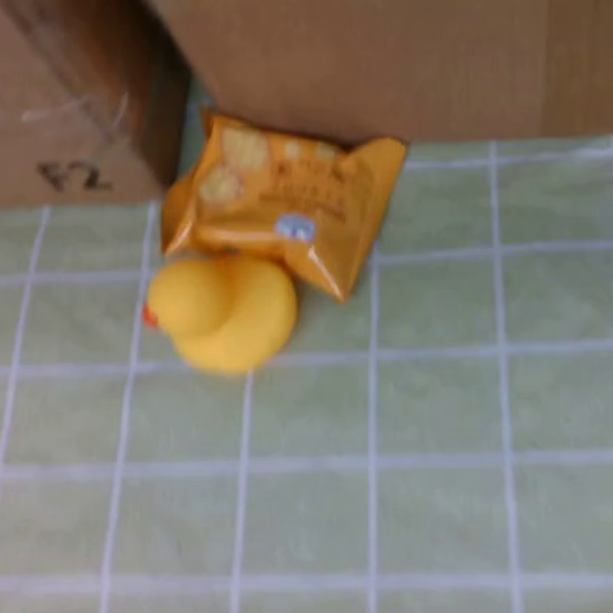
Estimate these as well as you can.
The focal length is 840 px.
**Does a 3.5 centimetres opening suffice to grasp the duck at (x=224, y=308) across its width? Answer yes or no.**
no

**Depth to the yellow snack packet at (x=301, y=202), please.**
32.9 centimetres

**How far from the camera would you say the duck at (x=224, y=308) is?**
31.4 centimetres

